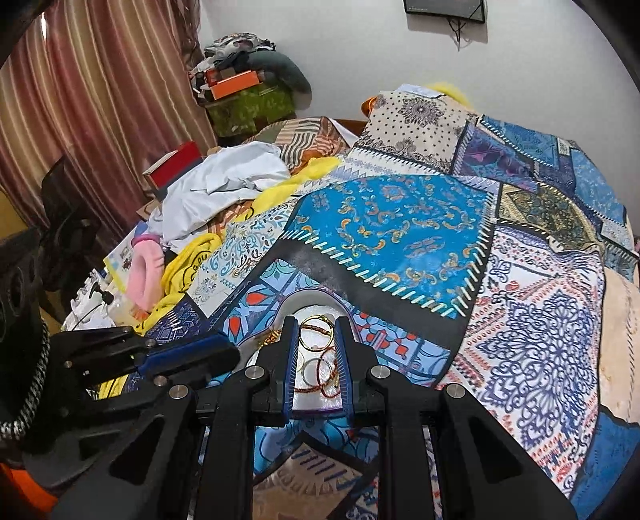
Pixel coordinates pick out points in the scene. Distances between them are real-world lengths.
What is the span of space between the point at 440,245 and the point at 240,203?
536 mm

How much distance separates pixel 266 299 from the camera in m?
0.230

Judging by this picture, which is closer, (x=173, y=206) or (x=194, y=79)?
(x=173, y=206)

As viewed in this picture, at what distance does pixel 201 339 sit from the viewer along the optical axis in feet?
0.434

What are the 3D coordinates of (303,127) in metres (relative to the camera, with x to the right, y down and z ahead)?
(-0.035, -0.571, 0.917)

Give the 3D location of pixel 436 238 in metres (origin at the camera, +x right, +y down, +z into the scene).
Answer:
(0.129, -0.027, 0.234)

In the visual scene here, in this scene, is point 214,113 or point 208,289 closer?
point 208,289

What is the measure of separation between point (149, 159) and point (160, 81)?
0.563m

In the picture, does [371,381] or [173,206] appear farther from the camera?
[173,206]

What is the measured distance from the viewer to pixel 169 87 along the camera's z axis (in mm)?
1130

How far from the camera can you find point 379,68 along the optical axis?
40.26 inches

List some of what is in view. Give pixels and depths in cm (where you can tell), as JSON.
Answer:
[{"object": "patchwork bedspread", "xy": [400, 224], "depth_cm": 26.0}, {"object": "thin gold bangle", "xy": [316, 335]}, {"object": "red box", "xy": [172, 168], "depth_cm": 92.7}]

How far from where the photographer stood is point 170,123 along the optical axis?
50.01 inches

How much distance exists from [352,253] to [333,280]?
37mm

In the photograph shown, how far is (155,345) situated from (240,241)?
0.204 metres

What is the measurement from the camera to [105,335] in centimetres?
11.9

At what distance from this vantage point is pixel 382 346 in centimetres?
18.7

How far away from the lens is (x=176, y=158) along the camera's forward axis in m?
0.927
